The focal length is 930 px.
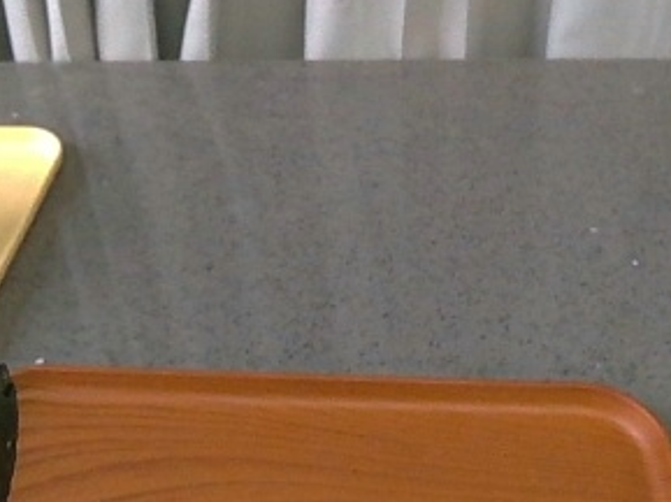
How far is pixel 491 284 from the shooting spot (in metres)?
0.486

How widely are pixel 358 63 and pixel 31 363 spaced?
355 mm

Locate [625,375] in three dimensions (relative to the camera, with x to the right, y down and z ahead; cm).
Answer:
(13.4, 5.7, 43.3)

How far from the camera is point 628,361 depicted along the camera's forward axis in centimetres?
44.2

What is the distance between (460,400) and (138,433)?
0.466 feet

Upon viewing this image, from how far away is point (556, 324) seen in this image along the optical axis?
463 millimetres

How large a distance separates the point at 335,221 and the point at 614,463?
21.1cm

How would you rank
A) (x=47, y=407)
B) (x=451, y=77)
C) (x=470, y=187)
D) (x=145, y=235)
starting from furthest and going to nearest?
(x=451, y=77)
(x=470, y=187)
(x=145, y=235)
(x=47, y=407)

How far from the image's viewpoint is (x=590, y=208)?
54.0 centimetres

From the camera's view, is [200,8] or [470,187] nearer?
[470,187]

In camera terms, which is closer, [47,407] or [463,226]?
[47,407]

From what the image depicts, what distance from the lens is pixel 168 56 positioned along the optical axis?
728mm

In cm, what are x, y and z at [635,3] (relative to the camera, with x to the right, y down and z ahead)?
(21.7, -18.0, 66.1)

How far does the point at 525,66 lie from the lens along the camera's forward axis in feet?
2.251

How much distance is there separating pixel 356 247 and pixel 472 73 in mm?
227

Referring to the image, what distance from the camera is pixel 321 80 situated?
26.48 inches

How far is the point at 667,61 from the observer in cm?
69.0

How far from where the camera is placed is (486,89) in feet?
2.155

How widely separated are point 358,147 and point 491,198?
9.9 cm

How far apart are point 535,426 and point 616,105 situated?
12.17 inches

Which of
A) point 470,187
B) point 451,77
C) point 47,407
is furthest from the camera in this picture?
point 451,77

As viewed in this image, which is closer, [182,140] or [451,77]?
[182,140]

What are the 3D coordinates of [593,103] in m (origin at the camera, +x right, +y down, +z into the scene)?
(0.179, -0.103, 0.639)
